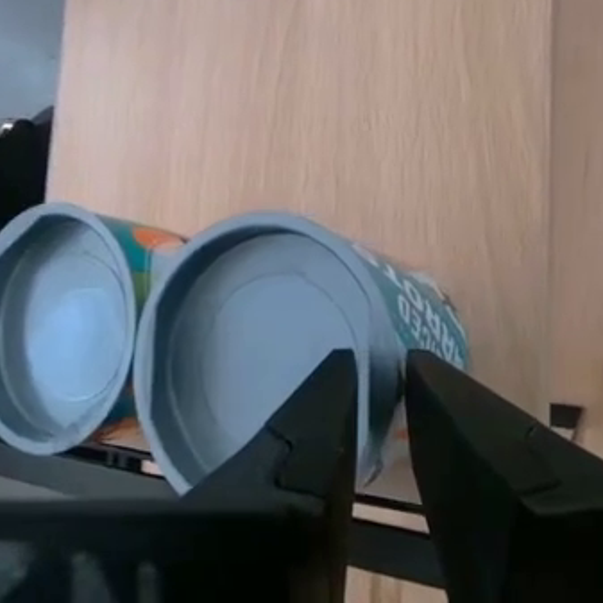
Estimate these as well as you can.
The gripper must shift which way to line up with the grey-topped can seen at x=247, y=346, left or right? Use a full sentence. Relative to the end effector, the grey-topped can seen at x=247, y=346 falls on the left.
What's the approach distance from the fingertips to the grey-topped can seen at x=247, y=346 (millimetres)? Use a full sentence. The forward offset of the grey-topped can seen at x=247, y=346 from the gripper's fingertips along the gripper's axis is 7mm.
